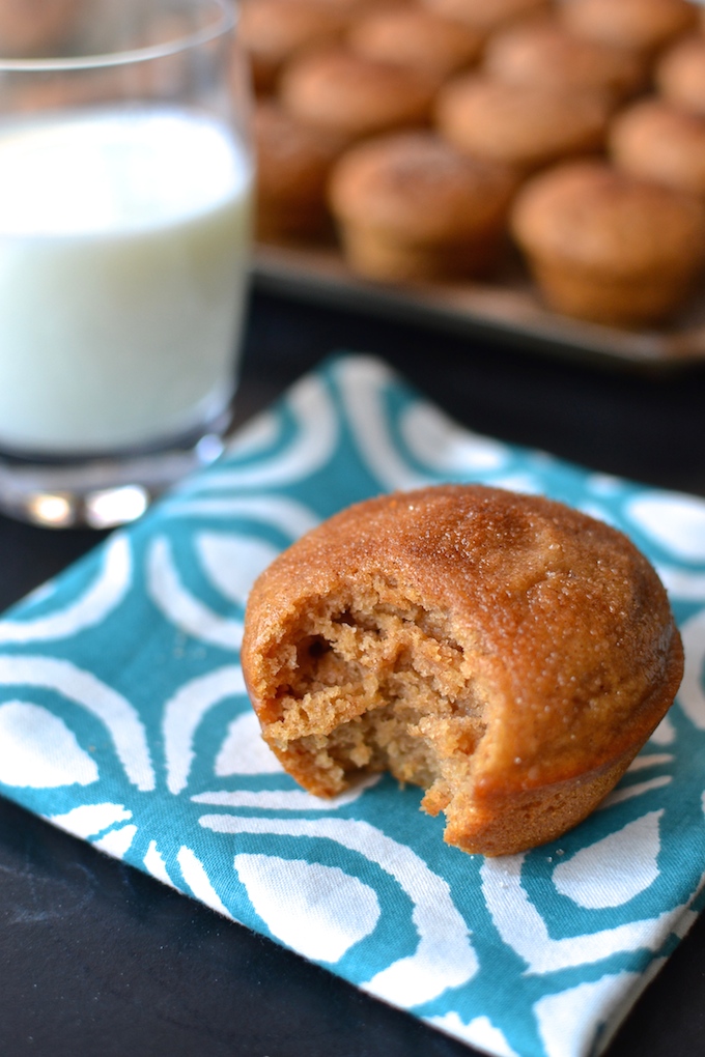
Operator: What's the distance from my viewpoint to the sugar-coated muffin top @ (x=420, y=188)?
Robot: 26.6 inches
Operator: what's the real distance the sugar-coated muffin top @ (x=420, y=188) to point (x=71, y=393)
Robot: 7.3 inches
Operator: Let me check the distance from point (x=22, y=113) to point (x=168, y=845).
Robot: 9.8 inches
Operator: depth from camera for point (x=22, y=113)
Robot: 22.0 inches
